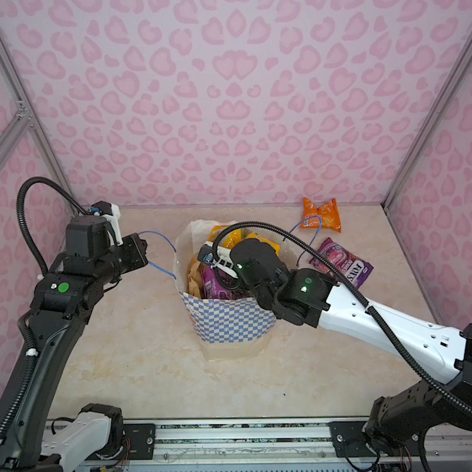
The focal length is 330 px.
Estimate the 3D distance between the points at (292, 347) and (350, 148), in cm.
66.7
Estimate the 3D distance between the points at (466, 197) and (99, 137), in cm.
109.0
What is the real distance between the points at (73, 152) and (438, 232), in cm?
119.4
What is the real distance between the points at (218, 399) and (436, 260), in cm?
78.9
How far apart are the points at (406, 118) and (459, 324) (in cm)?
63.1
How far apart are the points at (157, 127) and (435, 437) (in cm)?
109.3
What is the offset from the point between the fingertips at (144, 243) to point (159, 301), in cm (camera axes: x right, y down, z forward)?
-0.9, 18.0, 25.0
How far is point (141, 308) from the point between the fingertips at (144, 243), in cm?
31.2
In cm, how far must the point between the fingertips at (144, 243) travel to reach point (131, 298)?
32.2
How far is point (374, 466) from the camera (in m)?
0.704
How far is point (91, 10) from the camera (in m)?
0.782
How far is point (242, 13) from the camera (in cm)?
80.0
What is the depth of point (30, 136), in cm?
98.2
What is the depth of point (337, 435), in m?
0.753
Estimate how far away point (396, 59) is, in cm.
87.5
